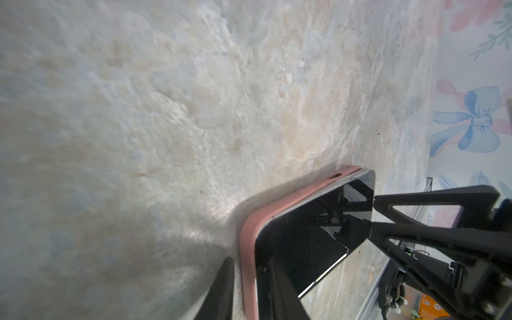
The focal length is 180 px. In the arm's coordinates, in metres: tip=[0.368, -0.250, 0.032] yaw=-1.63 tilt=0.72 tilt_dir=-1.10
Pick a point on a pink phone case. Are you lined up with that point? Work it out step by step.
Pink phone case: pixel (253, 226)
Where the gripper would land if it went straight down: (240, 258)
Gap right in the image ~ 0.007 m
Gap up in the image ~ 0.017 m
Image right, in the arm's axes = (cos(yaw), sin(yaw)) = (cos(-1.63), sin(-1.63)) = (-0.059, -0.998)
Image up, in the arm's axes = (-sin(yaw), cos(yaw)) = (0.998, -0.059)
Move = gap right * image right + gap up * image up = 0.007 * (-0.059, -0.998) + 0.017 * (0.998, -0.059) = (0.017, -0.008) m
Target = tip + move = (0.368, -0.250) + (0.017, -0.008) = (0.385, -0.258) m
Distance to move = sqrt(0.017**2 + (-0.008)**2) = 0.019 m
Lined up (within 0.02 m)? 0.019 < 0.02, so yes
